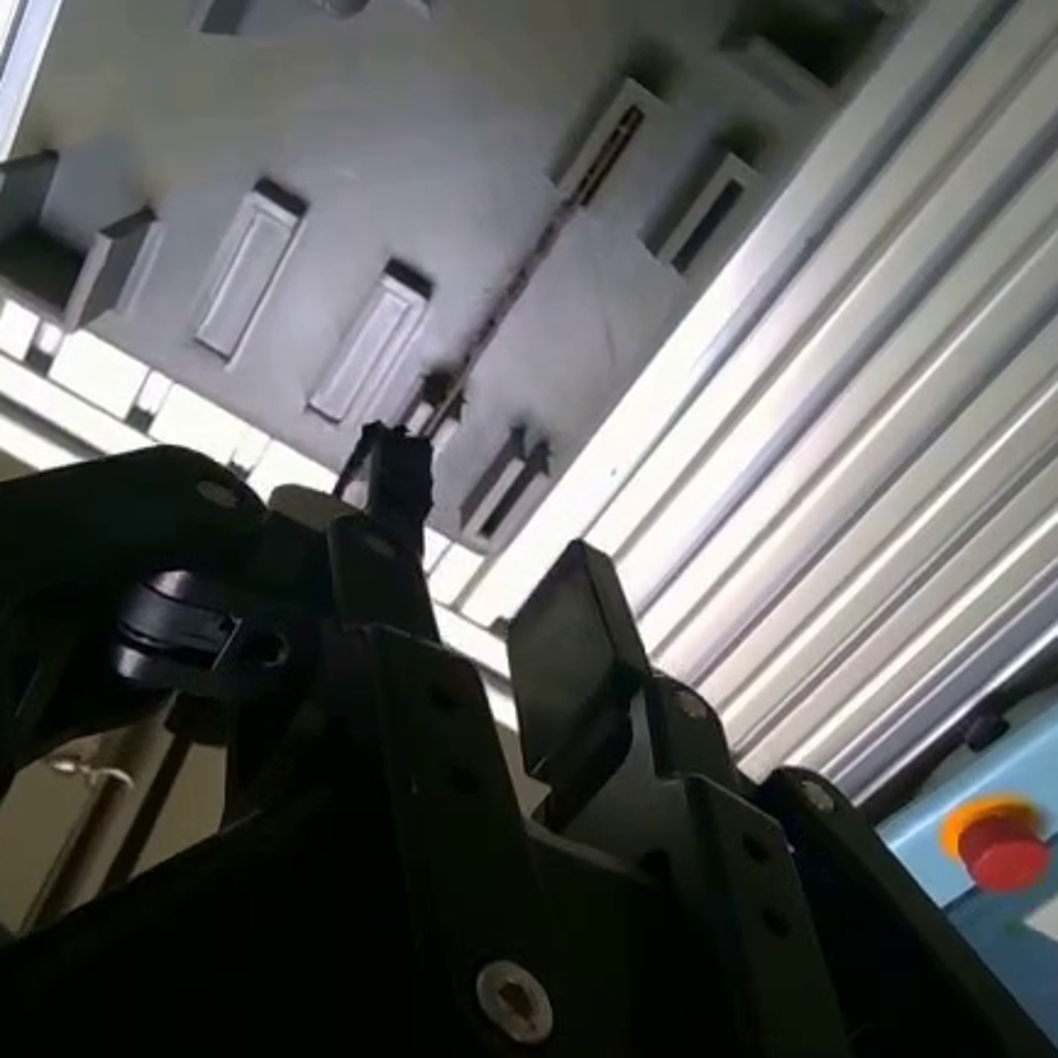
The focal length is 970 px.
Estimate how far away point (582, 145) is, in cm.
28.9
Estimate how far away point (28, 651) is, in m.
0.084
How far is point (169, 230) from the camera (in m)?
0.307
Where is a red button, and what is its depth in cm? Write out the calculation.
Pixel: (1005, 858)
Edges: (987, 819), (1022, 888)
Apparent size = √((1022 − 987)² + (888 − 819)²) = 77 px
True size ≈ 2.9 cm
Depth = focal length × true size / apparent size = 970 × 2.9 / 77 = 36.5 cm
